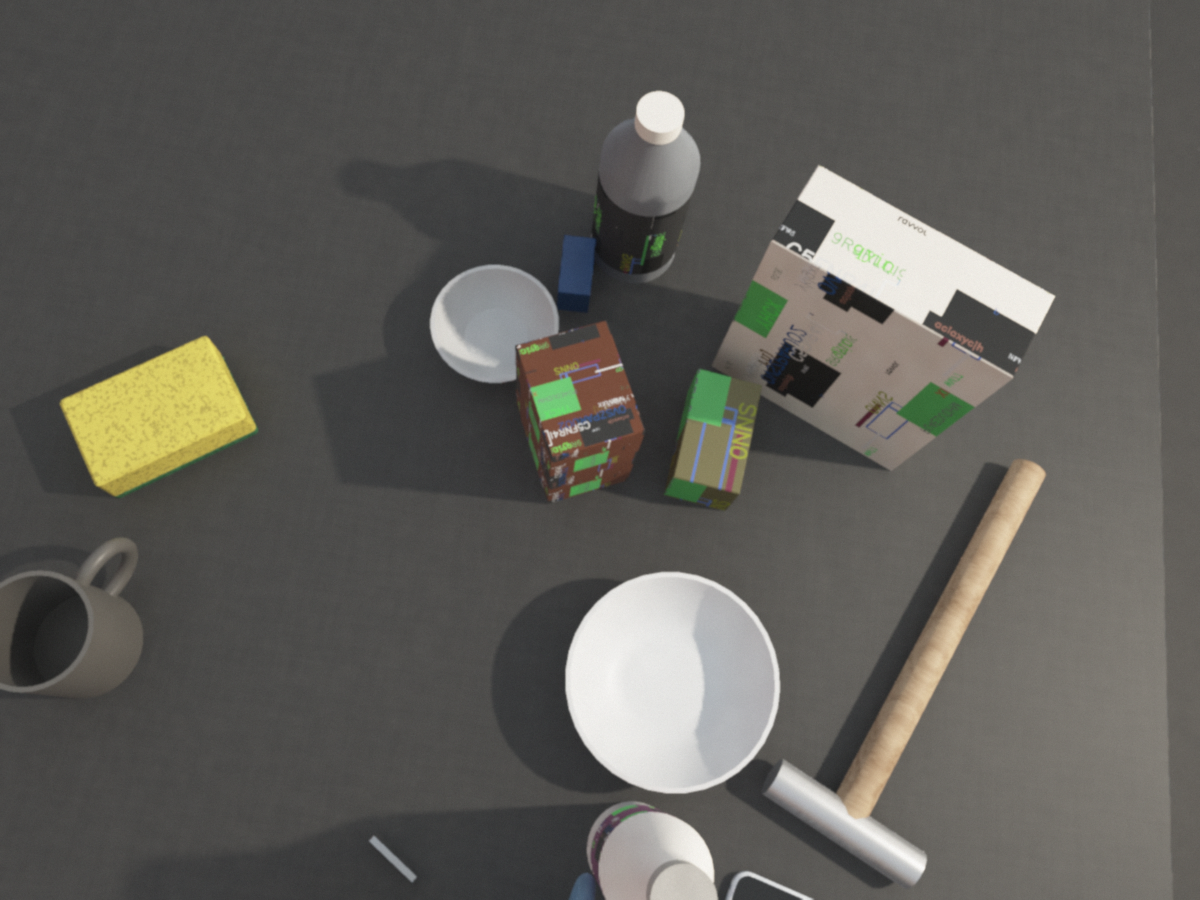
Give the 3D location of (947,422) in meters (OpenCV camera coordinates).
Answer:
(0.225, -0.018, 0.643)

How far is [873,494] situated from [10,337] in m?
0.650

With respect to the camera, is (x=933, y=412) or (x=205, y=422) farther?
(x=205, y=422)

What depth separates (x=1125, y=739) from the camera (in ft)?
2.311

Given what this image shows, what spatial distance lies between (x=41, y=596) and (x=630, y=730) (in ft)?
1.305

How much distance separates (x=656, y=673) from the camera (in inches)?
27.21

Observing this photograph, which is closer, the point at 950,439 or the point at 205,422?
the point at 205,422

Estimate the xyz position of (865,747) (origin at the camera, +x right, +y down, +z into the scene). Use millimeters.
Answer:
(180, 201, 673)

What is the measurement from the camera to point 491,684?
68.5 centimetres

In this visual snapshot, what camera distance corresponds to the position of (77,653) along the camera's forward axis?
66.9 cm

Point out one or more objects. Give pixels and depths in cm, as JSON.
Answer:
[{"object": "hammer", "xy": [908, 700], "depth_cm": 67.7}, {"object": "block", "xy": [576, 274], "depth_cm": 74.4}]

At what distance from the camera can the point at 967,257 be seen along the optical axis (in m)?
0.581

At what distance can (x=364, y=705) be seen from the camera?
67.6cm

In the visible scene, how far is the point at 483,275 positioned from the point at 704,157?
217 mm

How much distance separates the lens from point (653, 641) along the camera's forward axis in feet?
2.288

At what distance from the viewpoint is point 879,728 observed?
2.213 ft

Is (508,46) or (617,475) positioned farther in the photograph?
(508,46)

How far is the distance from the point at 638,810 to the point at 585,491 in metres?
0.233
